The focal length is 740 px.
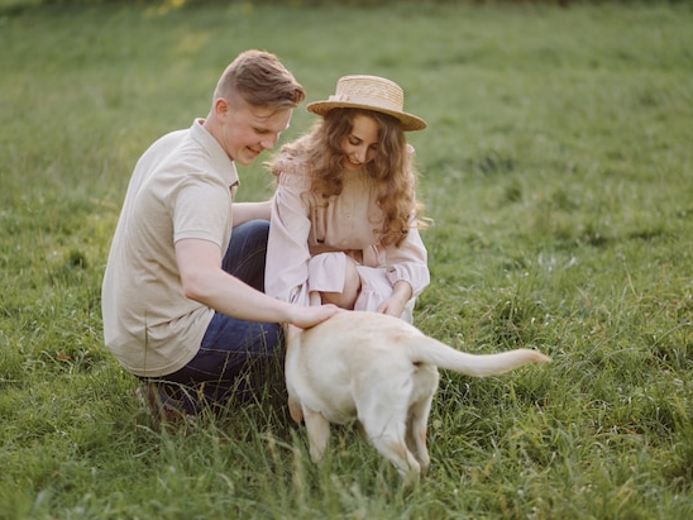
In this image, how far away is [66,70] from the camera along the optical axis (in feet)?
41.4

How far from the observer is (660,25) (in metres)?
14.1

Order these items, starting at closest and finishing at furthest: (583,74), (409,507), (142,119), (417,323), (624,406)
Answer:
(409,507)
(624,406)
(417,323)
(142,119)
(583,74)

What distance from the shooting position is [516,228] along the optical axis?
5.93 m

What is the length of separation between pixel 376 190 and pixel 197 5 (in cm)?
1841

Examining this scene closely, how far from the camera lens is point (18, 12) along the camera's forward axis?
19.3 metres

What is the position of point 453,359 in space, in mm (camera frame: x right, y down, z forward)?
(351, 328, 2454)

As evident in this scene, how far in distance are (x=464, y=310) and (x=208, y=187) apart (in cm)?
198

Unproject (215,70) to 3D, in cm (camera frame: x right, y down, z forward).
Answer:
(-229, -331, 1295)

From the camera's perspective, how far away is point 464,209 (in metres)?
6.46

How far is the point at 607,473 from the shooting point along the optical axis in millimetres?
2728

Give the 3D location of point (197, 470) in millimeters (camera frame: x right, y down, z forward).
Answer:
(-553, 782, 2763)

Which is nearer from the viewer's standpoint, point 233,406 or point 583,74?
point 233,406

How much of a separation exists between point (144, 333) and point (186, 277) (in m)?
0.57

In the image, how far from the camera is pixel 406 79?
1202 centimetres

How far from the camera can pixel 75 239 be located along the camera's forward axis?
17.2 feet

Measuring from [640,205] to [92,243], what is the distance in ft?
14.3

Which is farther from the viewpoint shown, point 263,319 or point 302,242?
point 302,242

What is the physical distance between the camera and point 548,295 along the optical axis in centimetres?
450

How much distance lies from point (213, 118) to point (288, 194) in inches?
27.1

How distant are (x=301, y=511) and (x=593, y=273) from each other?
125 inches

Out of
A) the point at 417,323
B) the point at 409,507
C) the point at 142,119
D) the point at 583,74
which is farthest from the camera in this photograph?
the point at 583,74

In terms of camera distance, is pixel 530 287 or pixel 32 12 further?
pixel 32 12
